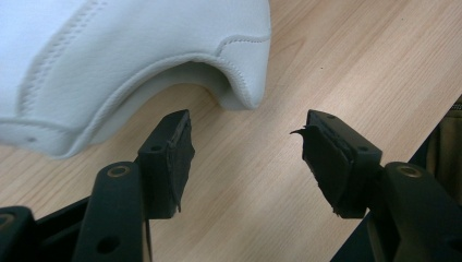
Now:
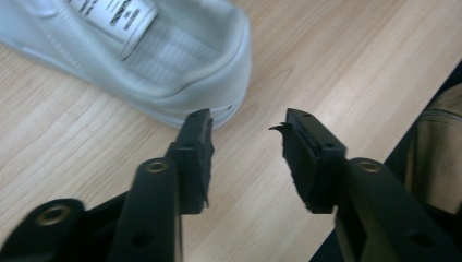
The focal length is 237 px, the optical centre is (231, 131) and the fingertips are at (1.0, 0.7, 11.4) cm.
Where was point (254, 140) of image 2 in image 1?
[255, 128]
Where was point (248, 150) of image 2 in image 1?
[248, 140]
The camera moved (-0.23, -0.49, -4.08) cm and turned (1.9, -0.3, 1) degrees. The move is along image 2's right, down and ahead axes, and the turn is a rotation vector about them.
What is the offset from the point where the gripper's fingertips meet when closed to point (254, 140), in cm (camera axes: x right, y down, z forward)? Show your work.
Match in image 1: (255, 128)
Lens distortion: small
Corrected for the turn = (255, 128) rotated by (-1.9, 0.3, -1) degrees = (256, 135)
Shift in y = 135 − 140 = -5 px, too small to triangulate
Depth by eye ≈ 21.0 cm
Right of the camera = (x − centre x) × depth / focal length = (254 − 231) × 21.0 / 237 = 2.0 cm
Down from the camera = (y − centre y) × depth / focal length = (140 − 131) × 21.0 / 237 = 0.8 cm
Offset = (right, down, depth) − fingertips = (2.0, 0.8, 21.0) − (1.0, 0.7, 11.4) = (1.0, 0.1, 9.6) cm
Between the fingers? no
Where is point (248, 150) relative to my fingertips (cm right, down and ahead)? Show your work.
Match in image 1: (248, 140)
Lens distortion: small
Corrected for the turn = (248, 140) rotated by (-1.9, 0.3, -1) degrees = (250, 148)
Shift in x = 250 − 248 = 2 px, too small to triangulate
Depth by eye ≈ 20.9 cm
Right of the camera = (x − centre x) × depth / focal length = (248 − 231) × 20.9 / 237 = 1.5 cm
Down from the camera = (y − centre y) × depth / focal length = (150 − 131) × 20.9 / 237 = 1.7 cm
Offset = (right, down, depth) − fingertips = (1.5, 1.7, 20.9) − (1.0, 0.7, 11.4) = (0.5, 1.0, 9.5) cm
Between the fingers? no
